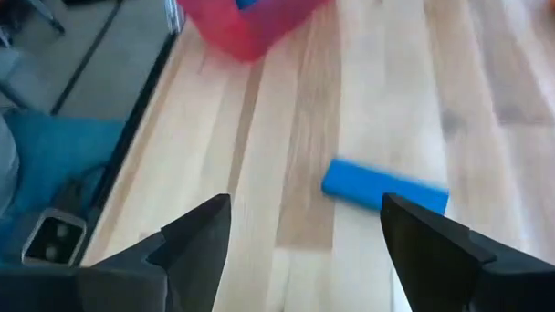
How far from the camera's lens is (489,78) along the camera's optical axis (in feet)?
0.878

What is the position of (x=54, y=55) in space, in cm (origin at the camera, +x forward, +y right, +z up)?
(205.3, -157.4, 71.1)

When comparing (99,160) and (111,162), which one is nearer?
(111,162)

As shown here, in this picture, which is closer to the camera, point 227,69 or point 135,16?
point 227,69

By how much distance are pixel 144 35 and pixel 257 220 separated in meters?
2.064

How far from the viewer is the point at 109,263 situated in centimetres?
6.1

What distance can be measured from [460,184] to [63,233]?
0.335 metres

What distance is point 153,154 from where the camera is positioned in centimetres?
31.9

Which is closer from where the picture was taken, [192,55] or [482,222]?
[482,222]

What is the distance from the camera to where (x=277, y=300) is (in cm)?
21.8

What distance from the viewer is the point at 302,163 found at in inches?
10.61

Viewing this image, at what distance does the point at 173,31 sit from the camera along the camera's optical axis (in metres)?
0.427

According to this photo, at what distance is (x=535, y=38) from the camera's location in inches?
10.87

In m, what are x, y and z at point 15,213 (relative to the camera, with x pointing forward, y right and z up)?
(0.606, -0.547, -0.121)

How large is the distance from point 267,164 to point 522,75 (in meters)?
0.242

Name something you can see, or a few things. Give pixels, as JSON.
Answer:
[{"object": "blue block", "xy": [383, 192]}]

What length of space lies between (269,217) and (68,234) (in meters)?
0.182

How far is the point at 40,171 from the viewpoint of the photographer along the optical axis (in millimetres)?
634
